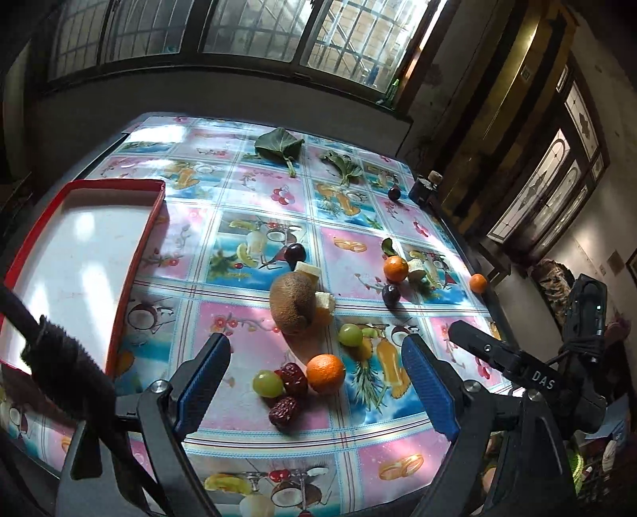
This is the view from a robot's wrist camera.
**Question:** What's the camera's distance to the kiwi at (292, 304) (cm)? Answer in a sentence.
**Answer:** The z-distance from the camera to the kiwi at (292, 304) is 21.8 centimetres.

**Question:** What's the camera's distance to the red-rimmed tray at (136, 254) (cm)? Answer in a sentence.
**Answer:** The z-distance from the camera to the red-rimmed tray at (136, 254) is 20.5 centimetres.

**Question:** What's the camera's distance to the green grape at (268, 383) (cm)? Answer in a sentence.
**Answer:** The z-distance from the camera to the green grape at (268, 383) is 18.4 centimetres.

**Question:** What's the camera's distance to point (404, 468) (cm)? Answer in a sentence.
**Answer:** The z-distance from the camera to point (404, 468) is 16.8 centimetres.

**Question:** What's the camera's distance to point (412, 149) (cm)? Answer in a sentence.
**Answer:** The z-distance from the camera to point (412, 149) is 141.9 centimetres.

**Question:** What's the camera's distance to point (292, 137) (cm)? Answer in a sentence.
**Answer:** The z-distance from the camera to point (292, 137) is 54.8 centimetres.

